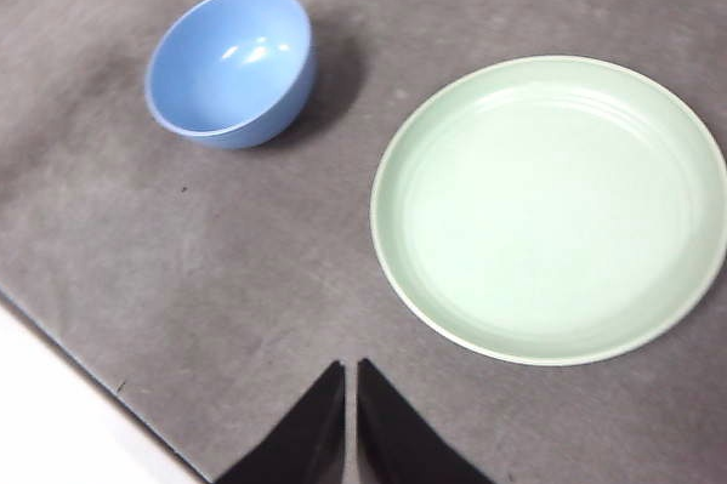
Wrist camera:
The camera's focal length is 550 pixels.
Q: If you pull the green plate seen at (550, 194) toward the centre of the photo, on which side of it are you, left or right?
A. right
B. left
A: B. left
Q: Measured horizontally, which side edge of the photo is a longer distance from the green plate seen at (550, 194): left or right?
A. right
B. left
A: B. left
